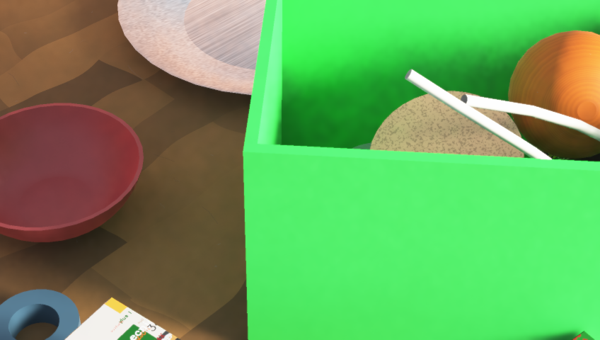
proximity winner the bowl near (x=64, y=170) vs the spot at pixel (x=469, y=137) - The spot at pixel (x=469, y=137).
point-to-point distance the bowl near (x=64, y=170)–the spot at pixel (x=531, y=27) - 35.9 cm.
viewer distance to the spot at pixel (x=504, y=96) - 79.6 cm.
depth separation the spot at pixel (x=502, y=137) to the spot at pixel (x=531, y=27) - 12.5 cm.
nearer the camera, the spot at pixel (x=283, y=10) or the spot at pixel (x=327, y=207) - The spot at pixel (x=327, y=207).
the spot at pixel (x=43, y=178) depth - 81.2 cm.
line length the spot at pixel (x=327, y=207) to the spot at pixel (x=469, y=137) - 12.5 cm.
